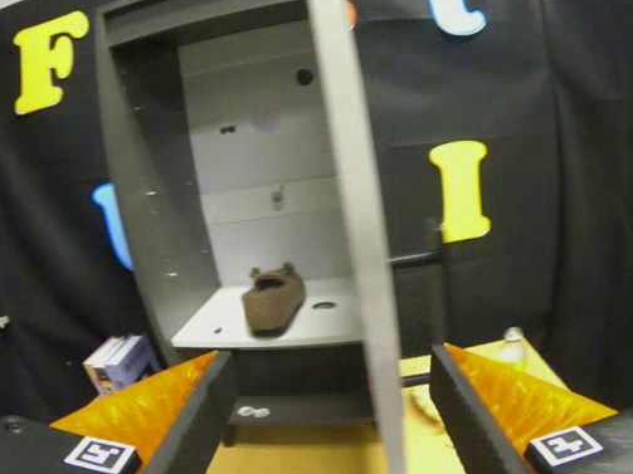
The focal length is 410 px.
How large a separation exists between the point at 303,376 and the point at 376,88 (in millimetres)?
841

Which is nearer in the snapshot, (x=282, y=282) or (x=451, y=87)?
(x=282, y=282)

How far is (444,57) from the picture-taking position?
1001mm

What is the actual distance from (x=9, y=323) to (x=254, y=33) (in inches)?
47.02

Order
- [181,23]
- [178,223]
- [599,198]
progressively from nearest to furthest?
[181,23] < [178,223] < [599,198]

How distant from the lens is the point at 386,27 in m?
0.982

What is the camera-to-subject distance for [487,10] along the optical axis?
95.3 centimetres

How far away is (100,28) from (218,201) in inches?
18.22

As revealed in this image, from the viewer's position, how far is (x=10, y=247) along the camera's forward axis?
1.015 m

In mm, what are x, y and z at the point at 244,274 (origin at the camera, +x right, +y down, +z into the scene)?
(-154, 96, 882)

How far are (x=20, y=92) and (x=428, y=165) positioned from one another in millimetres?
1226

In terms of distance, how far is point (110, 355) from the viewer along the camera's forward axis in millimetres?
778

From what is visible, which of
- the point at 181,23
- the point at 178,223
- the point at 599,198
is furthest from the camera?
the point at 599,198

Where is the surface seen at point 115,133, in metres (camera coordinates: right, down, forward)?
(-0.305, -0.168, 0.550)

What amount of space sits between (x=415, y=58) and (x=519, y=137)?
39.9cm

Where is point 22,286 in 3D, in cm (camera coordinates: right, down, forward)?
(-90.1, 21.1, 103.4)

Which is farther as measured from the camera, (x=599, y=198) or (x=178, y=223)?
(x=599, y=198)

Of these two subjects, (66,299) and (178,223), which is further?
(66,299)

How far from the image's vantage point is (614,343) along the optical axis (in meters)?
1.009

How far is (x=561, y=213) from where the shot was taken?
1110 mm

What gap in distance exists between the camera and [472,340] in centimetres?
124.0

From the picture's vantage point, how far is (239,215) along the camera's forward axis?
0.849 meters

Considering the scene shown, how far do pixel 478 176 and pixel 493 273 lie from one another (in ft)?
1.134
